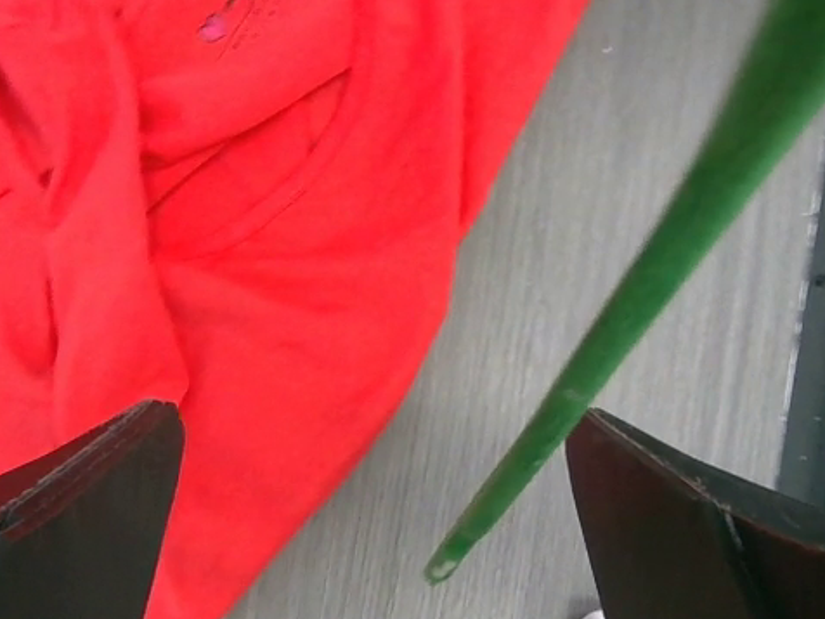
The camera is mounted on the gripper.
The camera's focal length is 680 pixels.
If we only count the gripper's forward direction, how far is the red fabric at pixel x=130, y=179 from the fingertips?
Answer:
6.0 inches
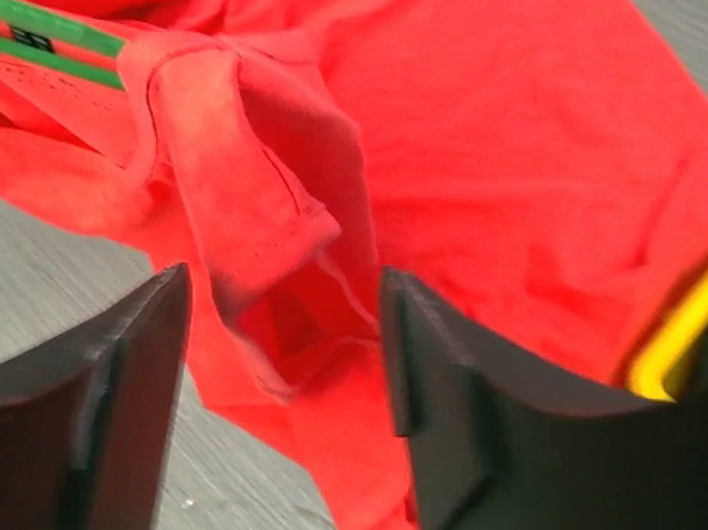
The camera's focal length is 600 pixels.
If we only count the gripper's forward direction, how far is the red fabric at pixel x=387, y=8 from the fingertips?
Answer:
13.8 inches
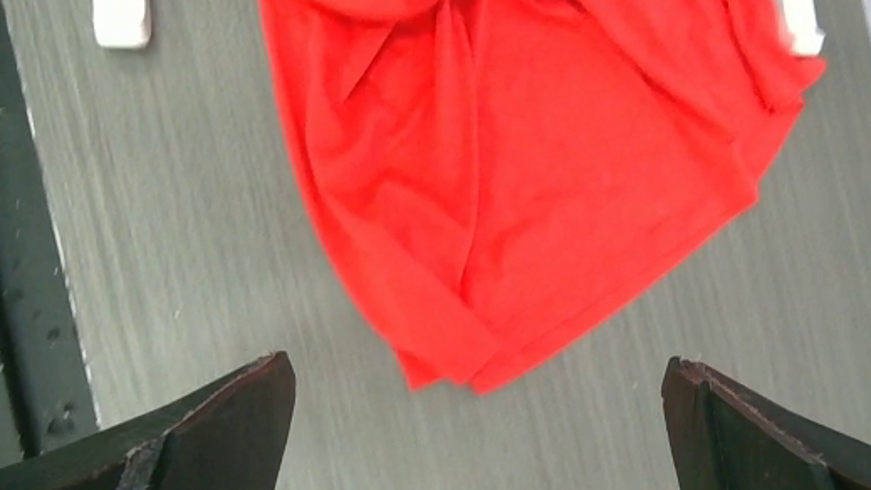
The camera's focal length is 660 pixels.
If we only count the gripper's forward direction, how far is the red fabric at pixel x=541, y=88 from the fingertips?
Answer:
14.5 inches
